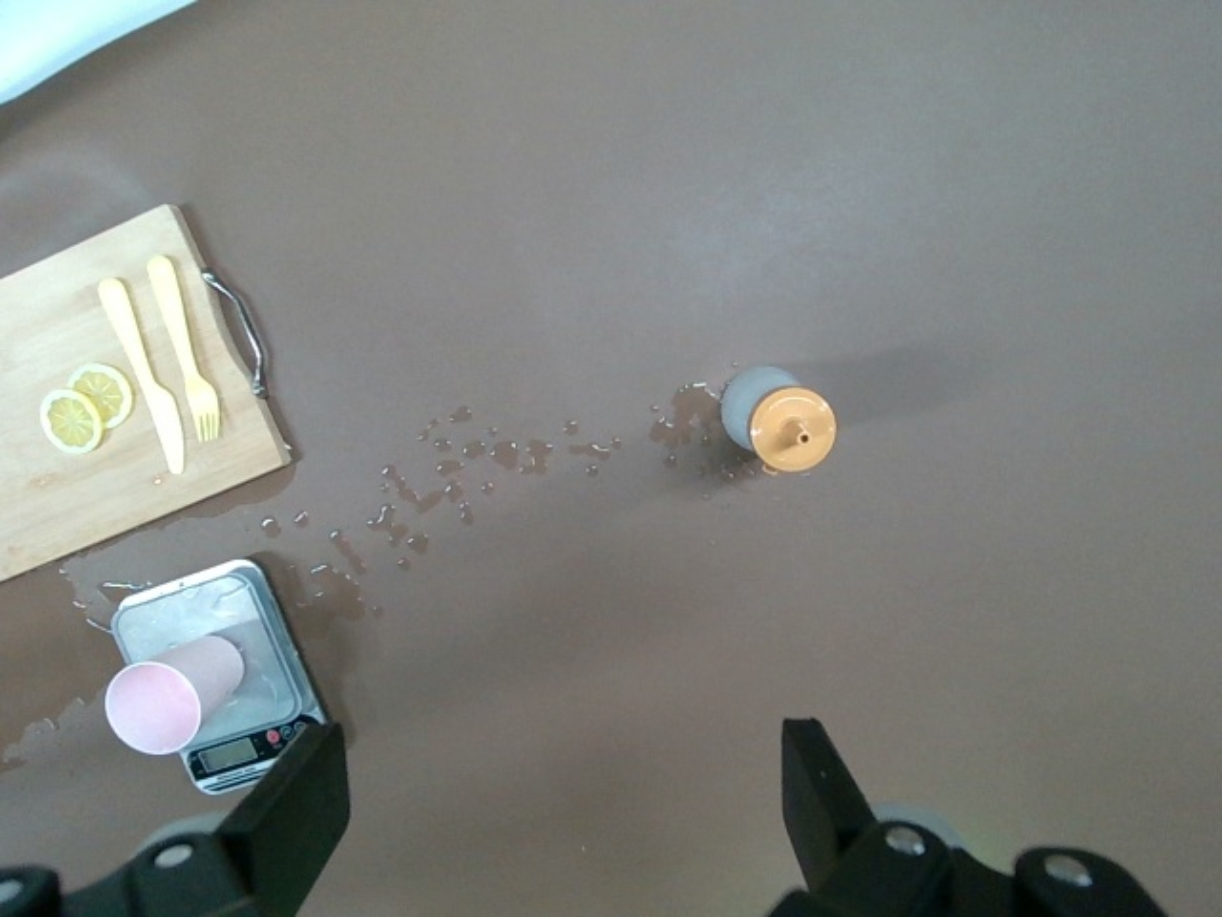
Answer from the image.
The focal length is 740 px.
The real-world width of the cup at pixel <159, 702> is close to 2.7 inches.
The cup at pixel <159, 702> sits 22.3 inches from the camera.
